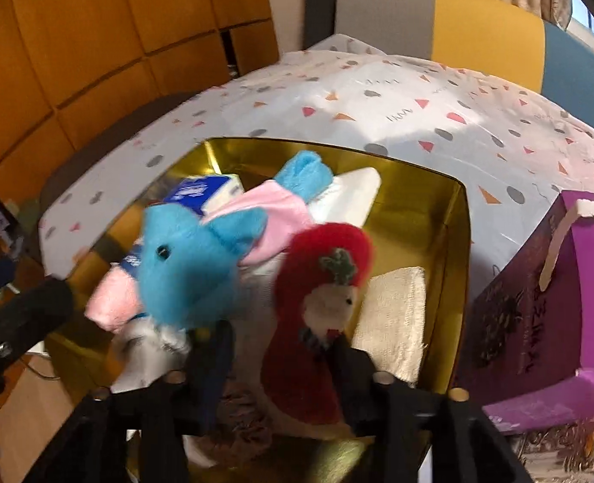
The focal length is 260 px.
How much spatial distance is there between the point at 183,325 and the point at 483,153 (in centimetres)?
43.1

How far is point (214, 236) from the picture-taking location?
0.135 metres

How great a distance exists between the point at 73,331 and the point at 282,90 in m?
0.492

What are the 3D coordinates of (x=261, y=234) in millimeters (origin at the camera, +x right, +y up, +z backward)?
(-19, 4, -143)

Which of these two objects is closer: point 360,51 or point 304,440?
point 304,440

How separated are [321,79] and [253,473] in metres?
0.572

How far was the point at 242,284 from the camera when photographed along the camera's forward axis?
0.133 metres

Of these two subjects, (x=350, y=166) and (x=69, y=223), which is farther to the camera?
(x=69, y=223)

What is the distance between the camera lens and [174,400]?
6.4 centimetres

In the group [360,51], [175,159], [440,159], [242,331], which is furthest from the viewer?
[360,51]

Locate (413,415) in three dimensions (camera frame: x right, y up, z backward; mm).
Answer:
(34, -48, -57)

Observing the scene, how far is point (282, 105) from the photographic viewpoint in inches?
16.18

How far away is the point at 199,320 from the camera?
0.127 metres

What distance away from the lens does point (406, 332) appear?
134mm

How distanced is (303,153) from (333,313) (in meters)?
0.123

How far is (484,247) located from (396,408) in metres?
0.218

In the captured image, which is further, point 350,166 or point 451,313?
point 350,166

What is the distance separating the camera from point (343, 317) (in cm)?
10.1

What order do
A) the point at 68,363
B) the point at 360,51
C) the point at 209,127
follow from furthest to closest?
the point at 360,51, the point at 209,127, the point at 68,363

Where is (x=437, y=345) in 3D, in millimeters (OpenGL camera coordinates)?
(84, -59, -130)

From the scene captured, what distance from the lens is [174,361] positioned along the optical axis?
140mm

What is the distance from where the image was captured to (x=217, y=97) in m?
0.546

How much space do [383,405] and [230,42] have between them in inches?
53.67
